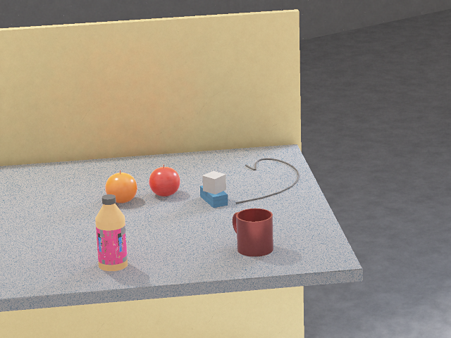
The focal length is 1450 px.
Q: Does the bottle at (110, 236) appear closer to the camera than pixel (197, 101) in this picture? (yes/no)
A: yes
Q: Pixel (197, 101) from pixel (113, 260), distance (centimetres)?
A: 78
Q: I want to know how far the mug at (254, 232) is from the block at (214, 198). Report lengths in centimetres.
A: 31
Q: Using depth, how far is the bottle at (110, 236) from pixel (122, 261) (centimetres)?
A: 7
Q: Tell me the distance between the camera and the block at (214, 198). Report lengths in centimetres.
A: 348
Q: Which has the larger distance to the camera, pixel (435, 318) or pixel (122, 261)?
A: pixel (435, 318)
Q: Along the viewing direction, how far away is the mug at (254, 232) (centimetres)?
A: 319
